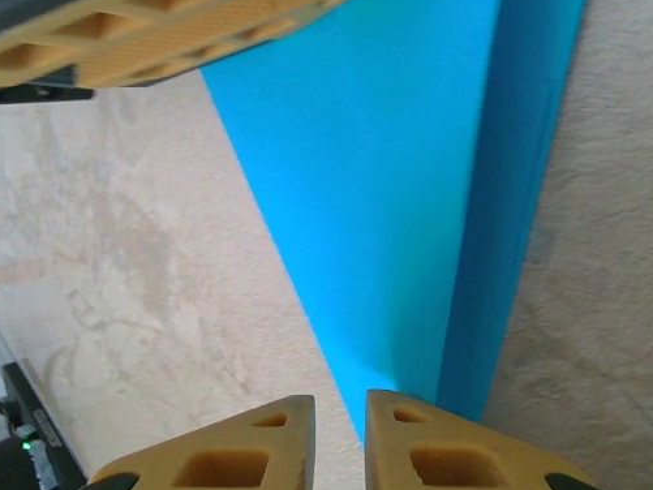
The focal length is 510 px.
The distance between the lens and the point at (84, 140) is 210 mm.
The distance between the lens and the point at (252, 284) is 141 mm.
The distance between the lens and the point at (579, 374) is 78 mm.
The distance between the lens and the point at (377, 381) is 106 mm.
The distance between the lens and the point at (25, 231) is 318 mm.
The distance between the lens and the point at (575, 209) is 73 mm.
